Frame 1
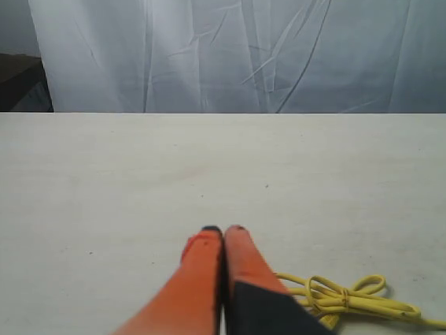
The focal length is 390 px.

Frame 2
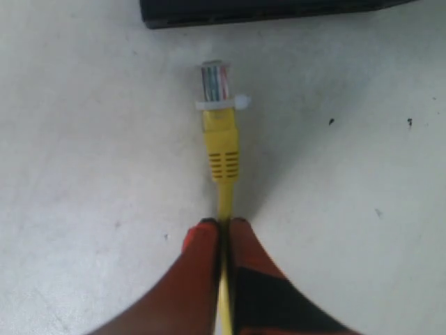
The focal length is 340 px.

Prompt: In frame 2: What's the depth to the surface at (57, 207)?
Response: 121 mm

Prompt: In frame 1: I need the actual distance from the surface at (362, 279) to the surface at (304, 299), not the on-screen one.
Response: 66 mm

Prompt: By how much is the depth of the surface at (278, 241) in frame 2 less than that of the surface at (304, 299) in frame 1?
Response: 198 mm

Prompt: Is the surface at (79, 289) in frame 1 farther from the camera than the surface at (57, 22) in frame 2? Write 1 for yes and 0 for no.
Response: 1

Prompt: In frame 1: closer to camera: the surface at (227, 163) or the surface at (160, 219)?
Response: the surface at (160, 219)

